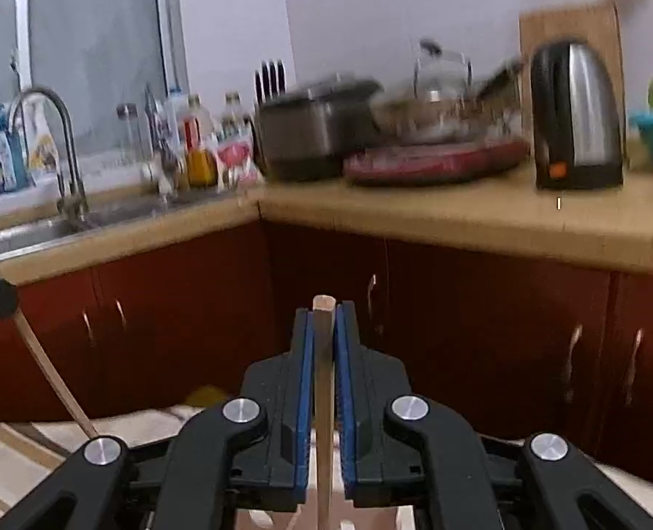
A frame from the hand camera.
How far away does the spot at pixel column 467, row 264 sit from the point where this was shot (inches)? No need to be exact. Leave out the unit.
23
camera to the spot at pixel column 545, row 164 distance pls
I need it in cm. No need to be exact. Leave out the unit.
60
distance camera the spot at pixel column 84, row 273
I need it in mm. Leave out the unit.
734
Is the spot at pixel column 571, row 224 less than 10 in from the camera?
no
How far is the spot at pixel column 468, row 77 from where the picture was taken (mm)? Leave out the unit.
726
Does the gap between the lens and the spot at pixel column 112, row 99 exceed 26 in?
yes
